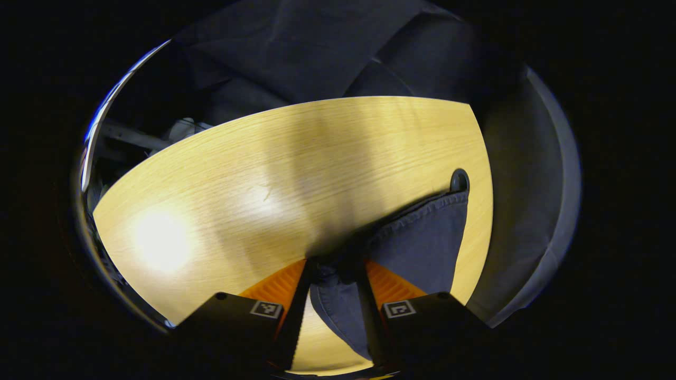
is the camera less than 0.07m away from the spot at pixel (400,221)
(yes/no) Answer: No.
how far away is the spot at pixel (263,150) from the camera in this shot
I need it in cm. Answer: Measured from the camera, the spot at pixel (263,150) is 14.3cm away.
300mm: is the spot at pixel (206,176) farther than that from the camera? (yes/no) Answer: No.
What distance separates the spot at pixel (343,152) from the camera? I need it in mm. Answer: The camera sees the spot at pixel (343,152) at a depth of 163mm.
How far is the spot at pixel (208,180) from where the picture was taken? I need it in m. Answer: The z-distance from the camera to the spot at pixel (208,180) is 0.129m.
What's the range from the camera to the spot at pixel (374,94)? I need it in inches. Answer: The spot at pixel (374,94) has a depth from the camera of 17.3in.
